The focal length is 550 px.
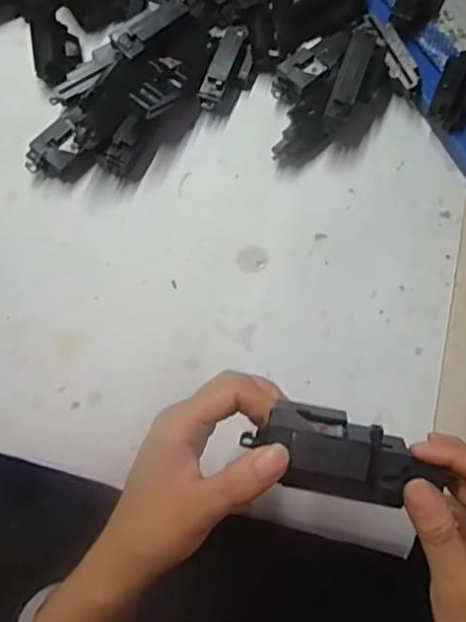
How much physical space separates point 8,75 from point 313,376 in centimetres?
44.0

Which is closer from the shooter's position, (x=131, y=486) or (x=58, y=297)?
(x=131, y=486)

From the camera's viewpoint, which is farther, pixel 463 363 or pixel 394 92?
pixel 394 92

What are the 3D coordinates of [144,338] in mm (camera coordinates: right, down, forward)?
(-71, 20, 480)

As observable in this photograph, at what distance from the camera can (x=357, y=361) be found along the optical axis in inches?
17.81

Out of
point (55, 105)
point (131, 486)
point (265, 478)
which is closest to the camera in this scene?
point (265, 478)

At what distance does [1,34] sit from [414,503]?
610 millimetres

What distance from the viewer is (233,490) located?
27.1 centimetres

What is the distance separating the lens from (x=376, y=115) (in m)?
0.519

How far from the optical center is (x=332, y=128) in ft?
1.543

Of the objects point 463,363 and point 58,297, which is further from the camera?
point 58,297

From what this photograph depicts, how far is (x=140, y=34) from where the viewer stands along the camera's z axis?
0.499 meters

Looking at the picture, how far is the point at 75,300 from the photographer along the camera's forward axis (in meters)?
0.495

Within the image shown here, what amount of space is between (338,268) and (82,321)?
223 millimetres

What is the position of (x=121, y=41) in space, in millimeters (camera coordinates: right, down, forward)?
(-105, -257, 505)

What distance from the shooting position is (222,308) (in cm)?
48.0

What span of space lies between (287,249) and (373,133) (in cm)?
15.3

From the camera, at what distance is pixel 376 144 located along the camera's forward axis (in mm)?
510

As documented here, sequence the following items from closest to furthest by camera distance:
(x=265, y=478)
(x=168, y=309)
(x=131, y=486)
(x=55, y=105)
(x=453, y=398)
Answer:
(x=265, y=478) → (x=131, y=486) → (x=453, y=398) → (x=168, y=309) → (x=55, y=105)

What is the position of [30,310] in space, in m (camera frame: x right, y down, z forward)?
(-0.170, -0.005, 0.497)

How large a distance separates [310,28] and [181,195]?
0.760 feet

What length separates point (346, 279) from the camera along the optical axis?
0.473 meters

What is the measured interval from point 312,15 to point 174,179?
9.21 inches
